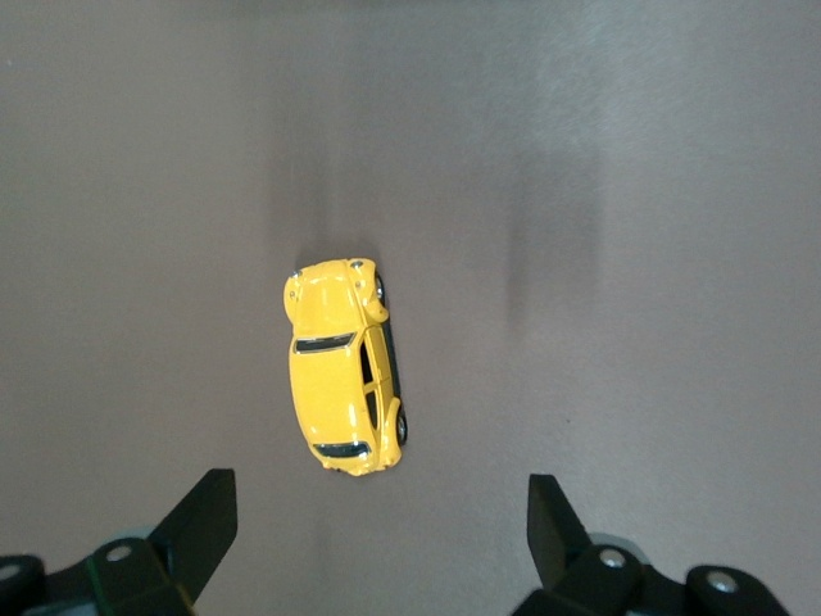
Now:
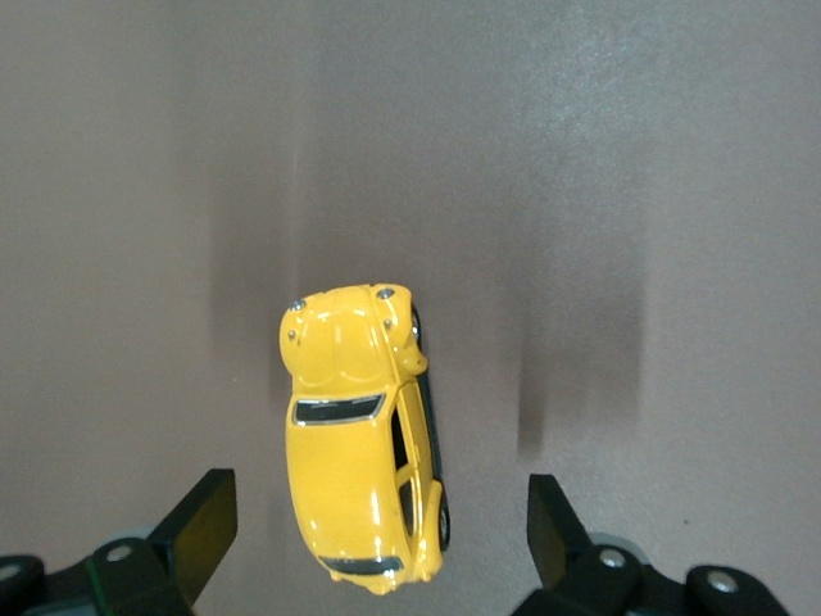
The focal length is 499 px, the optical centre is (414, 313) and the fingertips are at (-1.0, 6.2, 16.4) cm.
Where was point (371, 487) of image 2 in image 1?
[348, 395]
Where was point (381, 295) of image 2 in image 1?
[353, 266]
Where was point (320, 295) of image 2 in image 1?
[311, 267]
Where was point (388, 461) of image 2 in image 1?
[357, 376]
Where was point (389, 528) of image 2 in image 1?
[361, 423]
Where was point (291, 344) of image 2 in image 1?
[292, 301]
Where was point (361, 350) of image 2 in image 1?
[339, 304]
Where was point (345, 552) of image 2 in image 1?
[331, 440]
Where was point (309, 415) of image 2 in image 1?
[304, 347]
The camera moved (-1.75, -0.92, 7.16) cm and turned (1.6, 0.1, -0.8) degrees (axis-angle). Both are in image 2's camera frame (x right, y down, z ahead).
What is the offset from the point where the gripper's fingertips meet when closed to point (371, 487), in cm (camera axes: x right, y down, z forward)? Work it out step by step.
Same point in image 1: (348, 395)
Lens distortion: small
Without the rotation = (348, 395) rotated by (-1.6, -0.1, 0.8) degrees = (346, 408)
Parallax in y = 408 - 487 = -79 px
Pixels from centre = 408 - 313 = 95 px
Depth = (focal length × move down - pixels from centre × move ahead) / parallax = (499 × (-0.92) - 95 × 7.16) / (-79) = (-459.08 - 680.2) / (-79) = -1139.28 / (-79) = 14.4 cm
Right of the camera = (x - centre x) × depth / focal length = (371 - 414) × 14.4 / 499 = -1.2 cm
Down from the camera = (y - centre y) × depth / focal length = (487 - 313) × 14.4 / 499 = 5.0 cm
From the fingertips = (right, down, depth) - fingertips = (-1.2, 5.0, 14.4) - (-1.0, 6.2, 16.4) = (-0.2, -1.2, -2.0) cm
Is that point where the fingertips would close? maybe
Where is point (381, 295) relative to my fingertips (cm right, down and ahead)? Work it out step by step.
Same point in image 1: (353, 266)
Lens distortion: small
Without the rotation = (353, 266) rotated by (-1.6, -0.1, 0.8) degrees = (353, 279)
Parallax in x = 353 - 381 = -28 px
Pixels from centre = 353 - 414 = -61 px
Depth = (focal length × move right - pixels from centre × move ahead) / parallax = (499 × (-1.75) - (-61) × 7.16) / (-28) = (-873.25 - (-436.76)) / (-28) = -436.49 / (-28) = 15.6 cm
Right of the camera = (x - centre x) × depth / focal length = (381 - 414) × 15.6 / 499 = -1.0 cm
Down from the camera = (y - centre y) × depth / focal length = (295 - 313) × 15.6 / 499 = -0.6 cm
From the fingertips = (right, down, depth) - fingertips = (-1.0, -0.6, 15.6) - (-1.0, 6.2, 16.4) = (0.0, -6.8, -0.8) cm
Is that point where the fingertips would close? no
